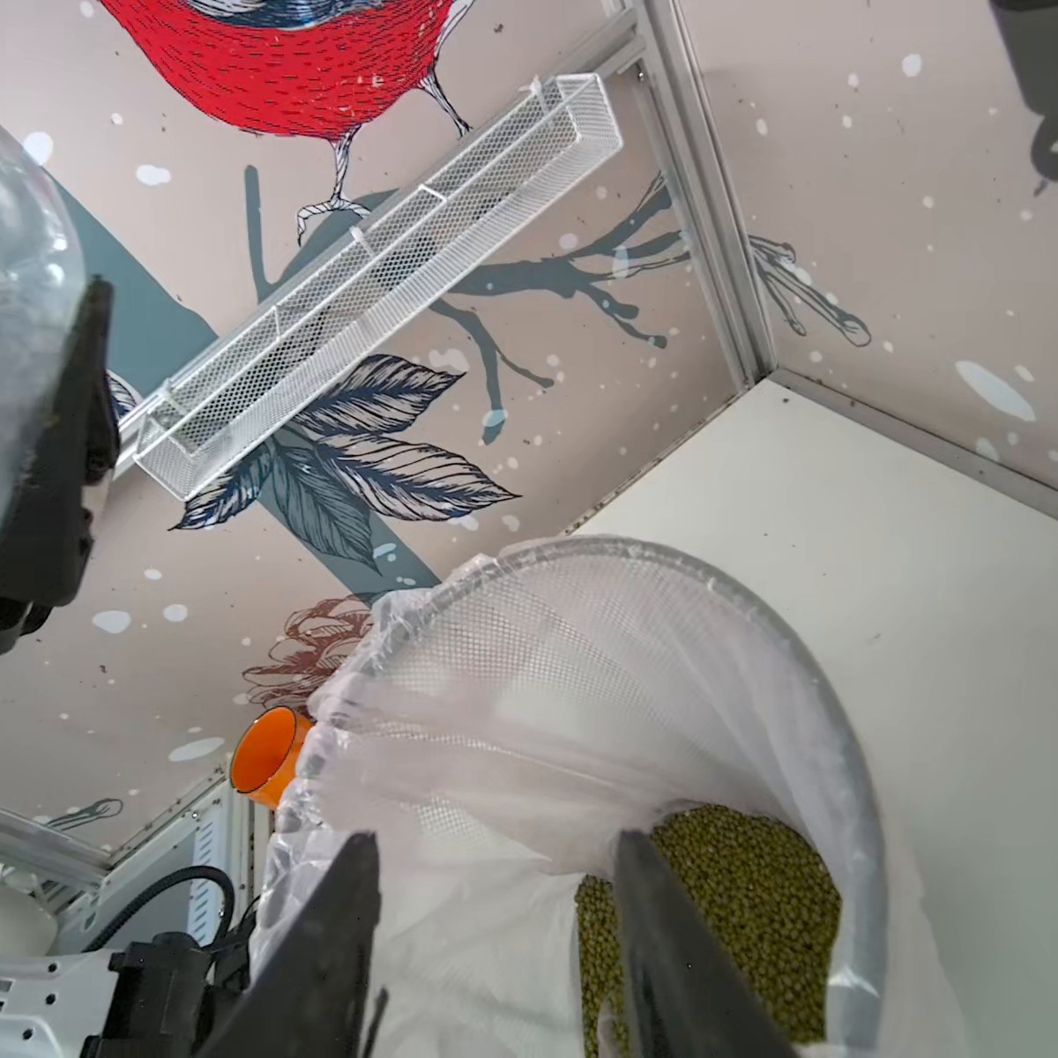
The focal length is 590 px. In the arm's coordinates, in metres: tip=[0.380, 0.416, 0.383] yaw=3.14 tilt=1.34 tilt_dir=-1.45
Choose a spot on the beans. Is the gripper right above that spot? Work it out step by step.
Beans: at (737, 888)
Going straight down, the gripper lands: below the picture
Offset right in the picture: about -0.007 m
Offset up in the picture: about 0.102 m
Picture right, in the arm's axes = (cos(yaw), sin(yaw)) = (cos(3.14), sin(3.14)) = (-1.000, 0.002)
Picture up, in the arm's axes = (-sin(yaw), cos(yaw)) = (-0.002, -1.000)
Move = offset right * picture right + offset up * picture up = -0.007 * (-1.000, 0.002) + 0.102 * (-0.002, -1.000) = (0.007, -0.102) m
Goal = tip + move = (0.380, 0.416) + (0.007, -0.102) = (0.387, 0.314) m
Length of the move = sqrt(0.007^2 + (-0.102)^2) = 0.102 m
Lined up (within 0.02 m)? 0.102 >= 0.02, so no
